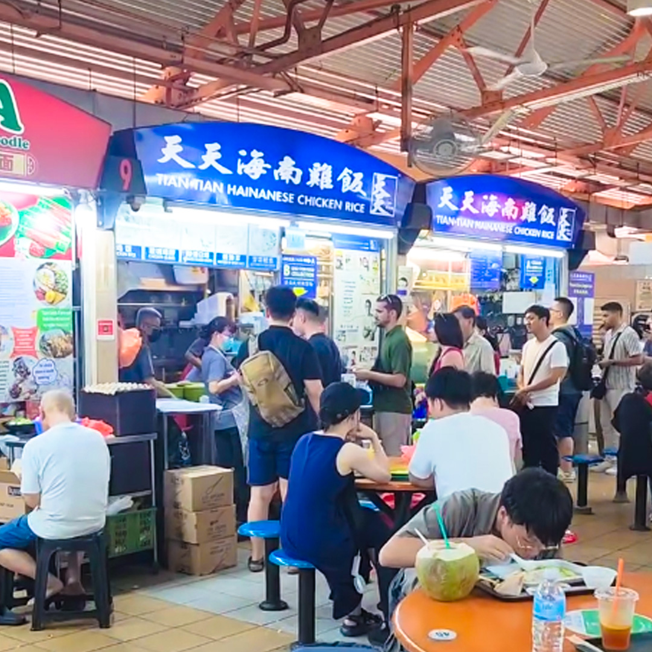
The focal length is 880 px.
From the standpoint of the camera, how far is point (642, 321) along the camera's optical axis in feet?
40.9

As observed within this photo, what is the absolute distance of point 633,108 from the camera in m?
9.20

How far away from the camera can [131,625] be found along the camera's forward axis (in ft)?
15.0

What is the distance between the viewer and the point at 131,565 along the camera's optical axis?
18.4 feet

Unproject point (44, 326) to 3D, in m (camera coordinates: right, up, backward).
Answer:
(-1.81, 0.00, -5.66)

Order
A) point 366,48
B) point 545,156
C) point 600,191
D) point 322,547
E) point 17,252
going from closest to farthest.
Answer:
point 322,547
point 17,252
point 366,48
point 545,156
point 600,191

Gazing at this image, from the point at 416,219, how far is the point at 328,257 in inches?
36.6

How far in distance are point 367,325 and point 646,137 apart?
378 centimetres

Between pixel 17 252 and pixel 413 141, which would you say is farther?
pixel 413 141

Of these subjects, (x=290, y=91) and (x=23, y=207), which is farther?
(x=290, y=91)

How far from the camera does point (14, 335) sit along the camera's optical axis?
553 centimetres

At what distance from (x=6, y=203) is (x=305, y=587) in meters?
3.10

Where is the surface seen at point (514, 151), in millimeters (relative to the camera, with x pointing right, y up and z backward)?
(2201, 2038, -10297)

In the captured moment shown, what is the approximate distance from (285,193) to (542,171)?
19.0 feet

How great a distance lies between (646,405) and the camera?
6.75 m

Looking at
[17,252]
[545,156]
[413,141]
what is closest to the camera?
[17,252]

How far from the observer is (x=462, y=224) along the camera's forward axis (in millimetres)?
8438

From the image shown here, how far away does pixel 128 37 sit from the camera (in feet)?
20.1

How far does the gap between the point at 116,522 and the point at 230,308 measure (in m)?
3.06

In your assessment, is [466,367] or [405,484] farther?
[466,367]

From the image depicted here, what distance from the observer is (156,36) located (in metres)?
6.33

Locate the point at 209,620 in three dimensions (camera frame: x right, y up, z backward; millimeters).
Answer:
(-612, -1554, -4637)

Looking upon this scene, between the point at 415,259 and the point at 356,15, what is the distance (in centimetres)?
281
